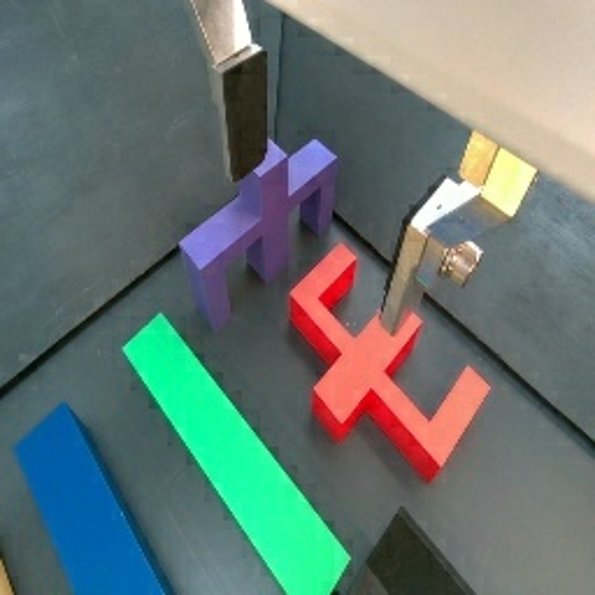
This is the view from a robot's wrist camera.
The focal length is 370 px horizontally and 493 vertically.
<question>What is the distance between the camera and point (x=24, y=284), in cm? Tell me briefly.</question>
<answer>I'd estimate 30.4 centimeters.</answer>
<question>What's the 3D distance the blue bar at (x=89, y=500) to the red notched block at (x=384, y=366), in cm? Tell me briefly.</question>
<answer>Approximately 21.7 centimeters.</answer>
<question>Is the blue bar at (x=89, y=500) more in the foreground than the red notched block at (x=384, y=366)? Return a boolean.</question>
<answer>true</answer>
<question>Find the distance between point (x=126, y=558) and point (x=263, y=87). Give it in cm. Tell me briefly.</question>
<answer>Close to 21.3 centimeters.</answer>
